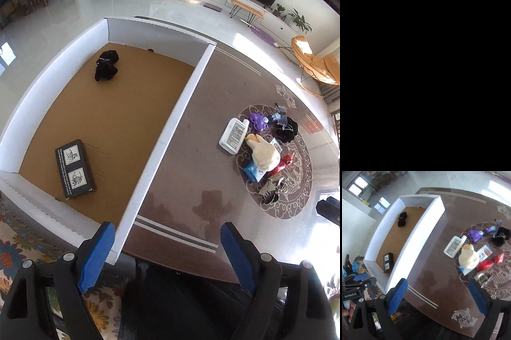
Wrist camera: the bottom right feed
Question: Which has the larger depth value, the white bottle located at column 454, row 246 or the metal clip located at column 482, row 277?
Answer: That would be the white bottle.

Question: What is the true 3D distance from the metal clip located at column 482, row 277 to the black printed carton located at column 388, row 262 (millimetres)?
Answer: roughly 430 mm

